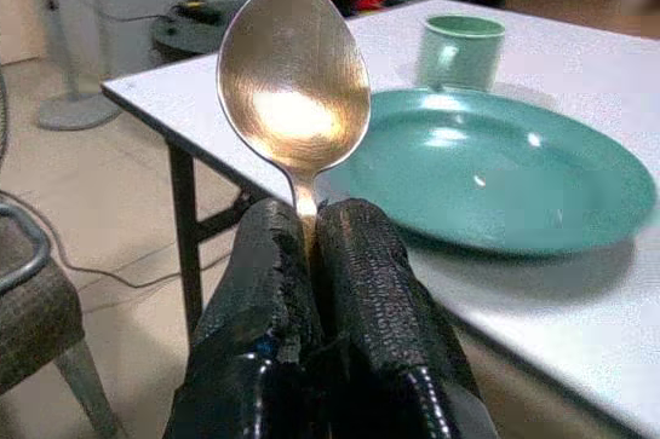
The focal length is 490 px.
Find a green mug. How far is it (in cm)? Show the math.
Location: (459, 48)
Edges: (419, 47), (498, 59)
Span in pixels = sqrt((498 - 419)^2 + (59 - 47)^2) = 80 px
Physical span: about 7.4 cm
Distance = focal length * physical span / span in pixels = 490 * 7.4 / 80 = 45.3 cm
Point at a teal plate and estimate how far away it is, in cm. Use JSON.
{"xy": [503, 173], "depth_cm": 37.3}
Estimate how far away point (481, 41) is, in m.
0.445
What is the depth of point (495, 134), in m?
0.410
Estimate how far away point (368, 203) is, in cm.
9.4
